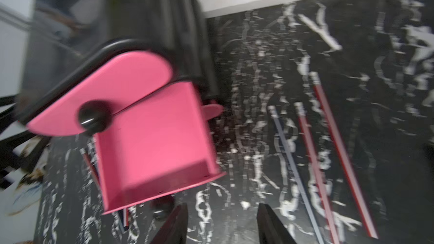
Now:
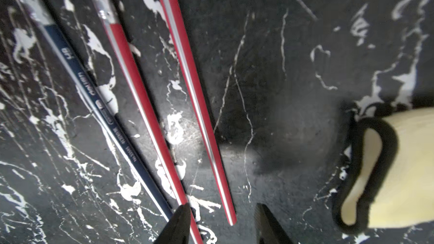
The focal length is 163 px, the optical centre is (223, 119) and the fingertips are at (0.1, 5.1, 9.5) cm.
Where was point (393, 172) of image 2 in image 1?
out of view
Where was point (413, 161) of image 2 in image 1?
out of view
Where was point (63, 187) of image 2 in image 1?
[241, 203]
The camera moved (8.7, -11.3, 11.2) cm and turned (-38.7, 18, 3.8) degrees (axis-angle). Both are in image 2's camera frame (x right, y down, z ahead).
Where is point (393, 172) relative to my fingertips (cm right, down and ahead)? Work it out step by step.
Same point in image 1: out of view, so can't triangulate
Depth ≈ 7.8 cm
Right of the camera ≈ 8.2 cm
Down from the camera ≈ 2.3 cm
Offset = (right, down, depth) − fingertips = (8.2, 2.3, 7.8) − (0.1, 5.1, 9.5) = (8.1, -2.8, -1.7) cm
Between the fingers? no
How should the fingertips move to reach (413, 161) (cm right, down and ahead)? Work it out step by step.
Same point in image 1: out of view, so can't triangulate
Depth ≈ 7.7 cm
Right of the camera ≈ 9.0 cm
Down from the camera ≈ 1.8 cm
Offset = (right, down, depth) − fingertips = (9.0, 1.8, 7.7) − (0.1, 5.1, 9.5) = (8.9, -3.3, -1.8) cm
Between the fingers? no
